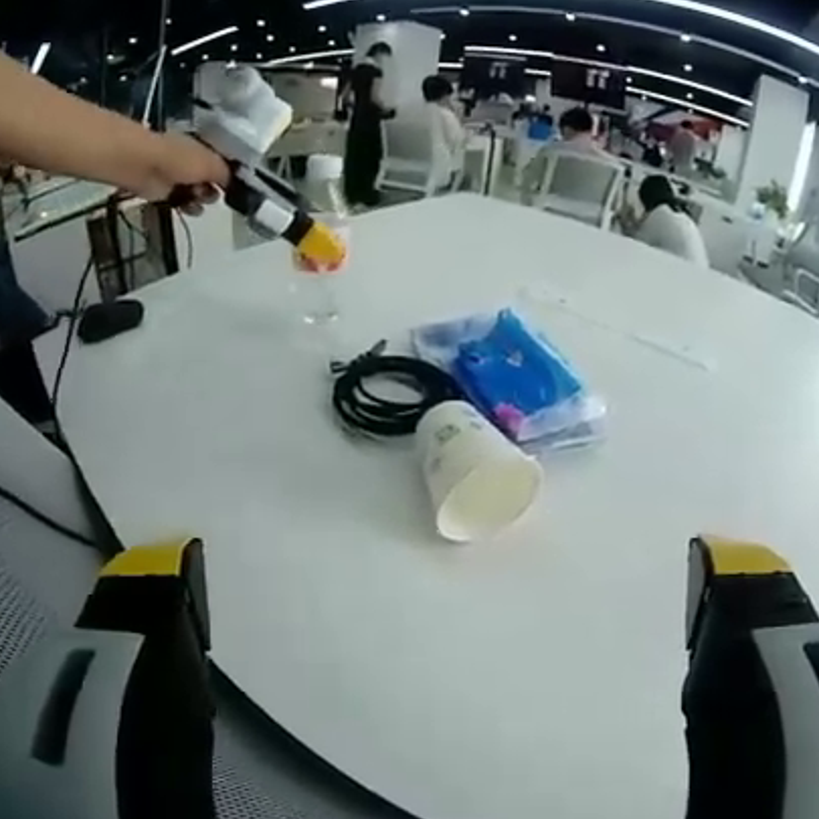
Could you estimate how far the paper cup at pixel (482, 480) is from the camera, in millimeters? 249 mm
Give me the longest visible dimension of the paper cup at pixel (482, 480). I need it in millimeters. 92 mm
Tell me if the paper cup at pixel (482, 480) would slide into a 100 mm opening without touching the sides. yes
